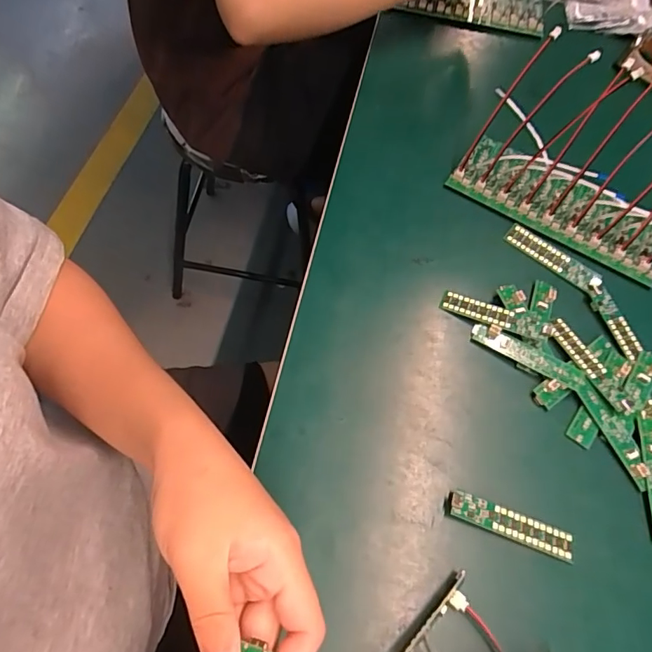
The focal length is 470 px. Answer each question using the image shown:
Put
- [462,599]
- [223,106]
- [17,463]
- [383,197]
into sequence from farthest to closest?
1. [223,106]
2. [383,197]
3. [462,599]
4. [17,463]

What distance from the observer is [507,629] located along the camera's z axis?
0.934 feet

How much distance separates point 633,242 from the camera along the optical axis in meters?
0.410

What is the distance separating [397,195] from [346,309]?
0.141 meters

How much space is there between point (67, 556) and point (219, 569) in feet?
0.391

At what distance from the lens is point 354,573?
0.289 meters

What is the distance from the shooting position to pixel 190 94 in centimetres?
67.8

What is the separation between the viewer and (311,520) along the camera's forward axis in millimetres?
302

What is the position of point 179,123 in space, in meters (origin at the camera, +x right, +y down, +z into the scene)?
(-0.218, -0.303, 0.703)

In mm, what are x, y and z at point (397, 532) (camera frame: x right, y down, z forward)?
(46, 133, 303)

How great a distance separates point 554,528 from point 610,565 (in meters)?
0.040

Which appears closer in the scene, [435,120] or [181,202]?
[435,120]

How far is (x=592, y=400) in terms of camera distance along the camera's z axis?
0.347 m

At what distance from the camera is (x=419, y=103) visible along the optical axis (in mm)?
559

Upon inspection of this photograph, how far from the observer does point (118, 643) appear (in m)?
0.278

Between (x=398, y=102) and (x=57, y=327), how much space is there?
0.449 m

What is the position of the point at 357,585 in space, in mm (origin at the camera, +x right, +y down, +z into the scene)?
(19, 158, 286)

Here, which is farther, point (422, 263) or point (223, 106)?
point (223, 106)

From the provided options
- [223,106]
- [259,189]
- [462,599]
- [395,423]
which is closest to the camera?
[462,599]

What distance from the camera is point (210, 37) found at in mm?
609

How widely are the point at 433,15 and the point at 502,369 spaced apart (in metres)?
0.472

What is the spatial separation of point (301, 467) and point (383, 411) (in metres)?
0.071
